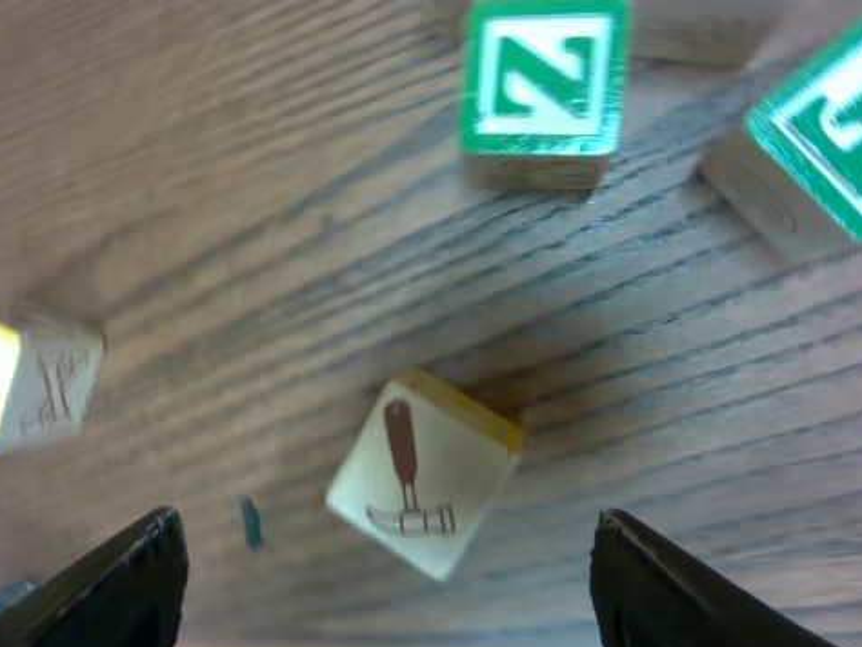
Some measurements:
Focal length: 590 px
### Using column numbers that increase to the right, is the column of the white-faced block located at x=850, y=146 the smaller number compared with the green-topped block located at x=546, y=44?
no

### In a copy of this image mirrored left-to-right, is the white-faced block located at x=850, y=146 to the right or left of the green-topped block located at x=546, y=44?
left

